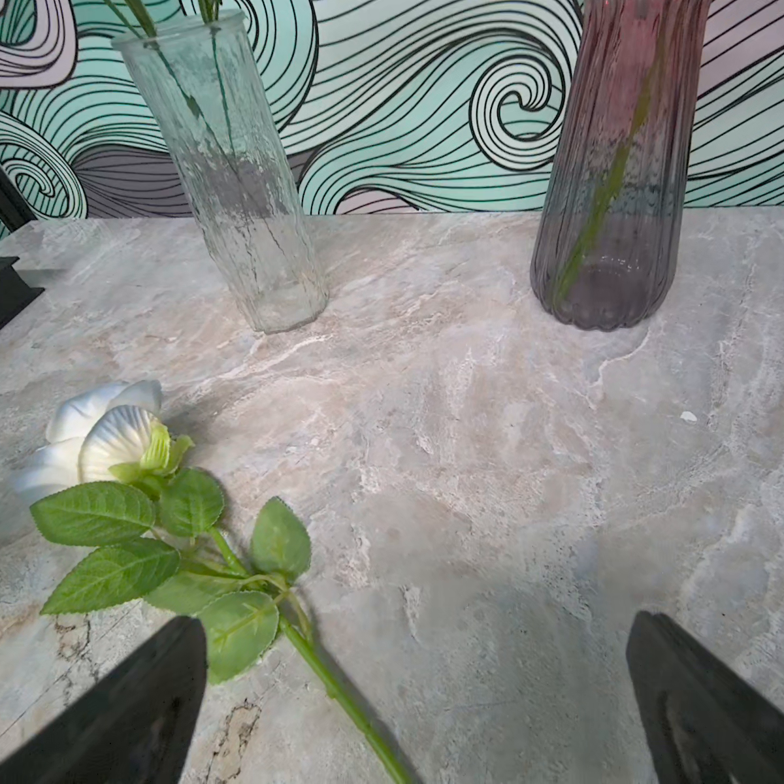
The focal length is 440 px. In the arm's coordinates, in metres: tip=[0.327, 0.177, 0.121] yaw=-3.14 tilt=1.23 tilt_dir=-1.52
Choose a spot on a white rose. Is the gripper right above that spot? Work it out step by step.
White rose: pixel (102, 426)
Spot straight below the gripper: (452, 736)
Gap right in the image ≈ -0.190 m
Gap up in the image ≈ 0.128 m
Image right, in the arm's axes = (cos(yaw), sin(yaw)) = (cos(-3.14), sin(-3.14)) = (-1.000, -0.002)
Image up, in the arm's axes = (-sin(yaw), cos(yaw)) = (0.002, -1.000)
Move = gap right * image right + gap up * image up = -0.190 * (-1.000, -0.002) + 0.128 * (0.002, -1.000) = (0.190, -0.128) m
Goal = tip + move = (0.327, 0.177) + (0.190, -0.128) = (0.517, 0.049) m
Distance to move = sqrt(0.190^2 + (-0.128)^2) = 0.229 m
Lined up (within 0.02 m)? 0.229 >= 0.02, so no
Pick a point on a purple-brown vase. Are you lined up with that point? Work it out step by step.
Purple-brown vase: pixel (607, 240)
Spot straight below the gripper: (452, 736)
Gap right in the image ≈ 0.118 m
Gap up in the image ≈ 0.237 m
Image right, in the arm's axes = (cos(yaw), sin(yaw)) = (cos(-3.14), sin(-3.14)) = (-1.000, -0.002)
Image up, in the arm's axes = (-sin(yaw), cos(yaw)) = (0.002, -1.000)
Move = gap right * image right + gap up * image up = 0.118 * (-1.000, -0.002) + 0.237 * (0.002, -1.000) = (-0.118, -0.237) m
Goal = tip + move = (0.327, 0.177) + (-0.118, -0.237) = (0.209, -0.060) m
Distance to move = sqrt((-0.118)^2 + (-0.237)^2) = 0.265 m
Lined up (within 0.02 m)? 0.265 >= 0.02, so no
